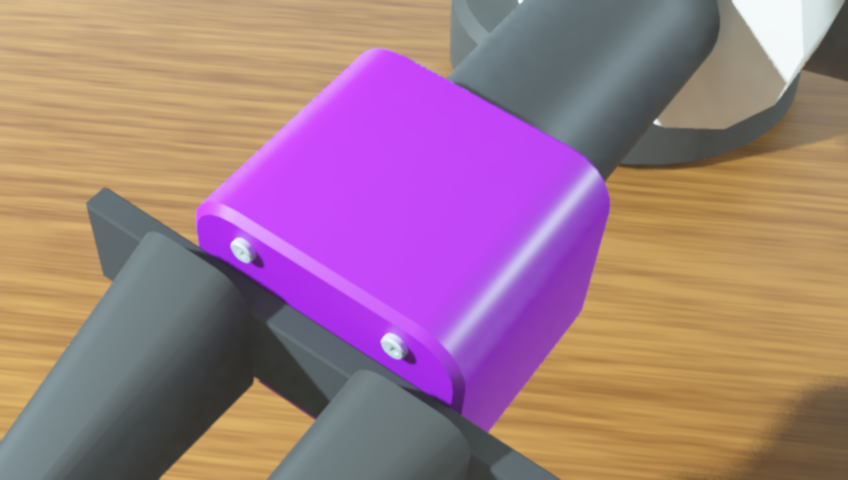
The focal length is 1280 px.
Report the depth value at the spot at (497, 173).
23.9 cm
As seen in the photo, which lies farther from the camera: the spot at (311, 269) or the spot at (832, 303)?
the spot at (832, 303)
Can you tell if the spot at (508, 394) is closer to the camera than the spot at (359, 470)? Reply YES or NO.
NO
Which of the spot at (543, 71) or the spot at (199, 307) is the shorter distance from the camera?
the spot at (199, 307)
